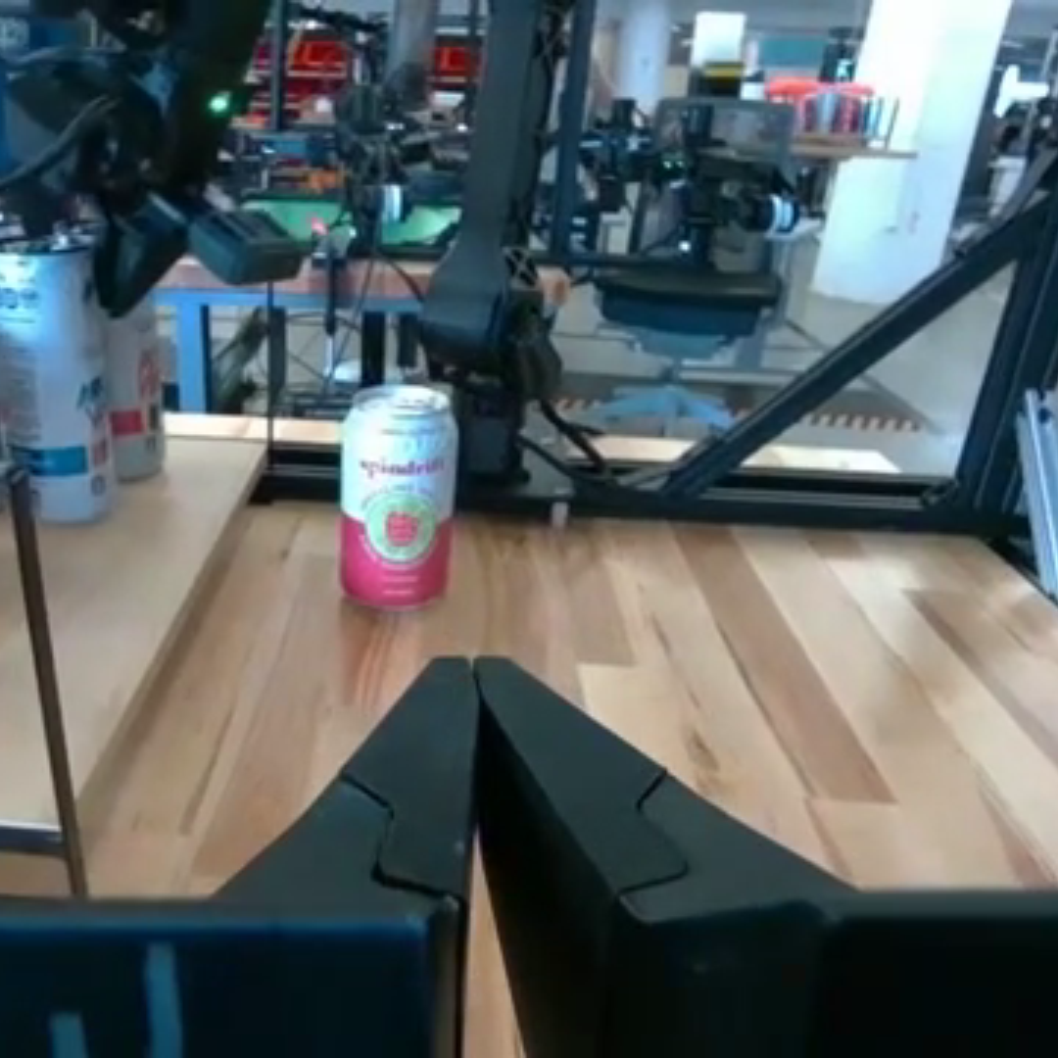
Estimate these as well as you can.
Query: which one closer to camera, the tall white can near (136, 415) or the pink aluminium can near (398, 427)?
Result: The pink aluminium can.
Query: How much does the pink aluminium can near (398, 427) measure along its longest side? No need to be exact.
Result: Around 5in.
Query: dist the tall white can near (136, 415) to the pink aluminium can near (398, 427)? No need to be exact.
Result: Around 7in.
Query: Tell me if the pink aluminium can near (398, 427) would slide into a 4in opening without touching the sides. (Y/N)
Result: Y.
